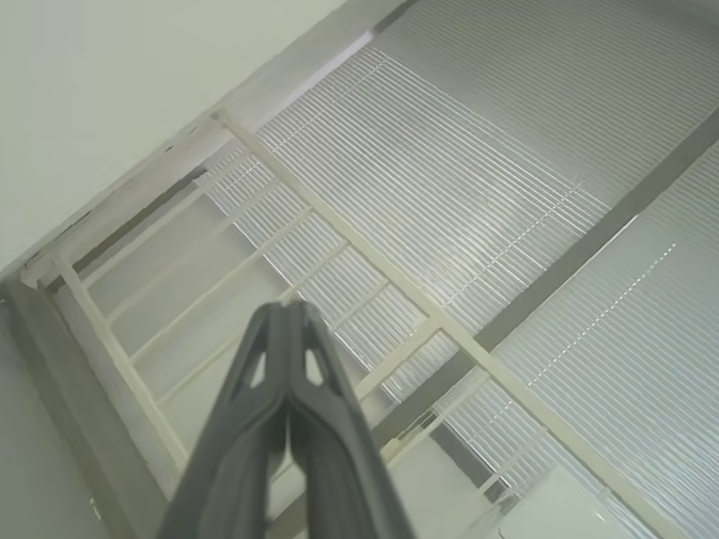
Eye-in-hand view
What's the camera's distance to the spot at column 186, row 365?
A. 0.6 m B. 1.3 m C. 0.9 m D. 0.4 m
B
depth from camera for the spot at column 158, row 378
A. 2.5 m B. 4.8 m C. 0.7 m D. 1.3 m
D
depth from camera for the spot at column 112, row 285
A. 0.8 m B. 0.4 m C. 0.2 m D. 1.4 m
D
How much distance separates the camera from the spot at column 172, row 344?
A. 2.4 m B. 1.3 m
B
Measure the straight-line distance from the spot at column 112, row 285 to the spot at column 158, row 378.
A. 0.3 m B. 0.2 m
A
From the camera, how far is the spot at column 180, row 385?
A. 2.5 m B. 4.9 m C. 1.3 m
C
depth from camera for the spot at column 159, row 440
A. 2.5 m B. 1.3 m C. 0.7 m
B
